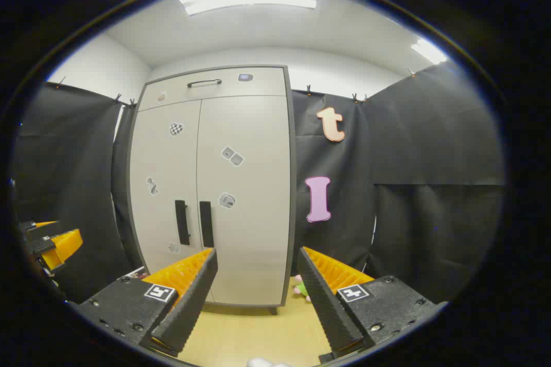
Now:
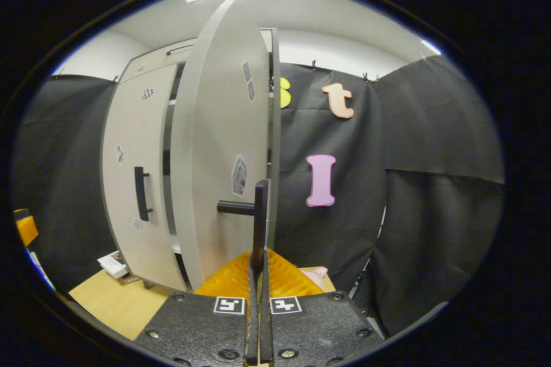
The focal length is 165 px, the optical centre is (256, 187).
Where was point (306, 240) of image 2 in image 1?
hidden
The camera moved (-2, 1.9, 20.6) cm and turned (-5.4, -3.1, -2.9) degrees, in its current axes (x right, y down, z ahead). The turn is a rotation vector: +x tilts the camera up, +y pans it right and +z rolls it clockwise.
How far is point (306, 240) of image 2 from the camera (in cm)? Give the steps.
Match in image 1: hidden, so can't triangulate
Depth by eye: about 83.9 cm
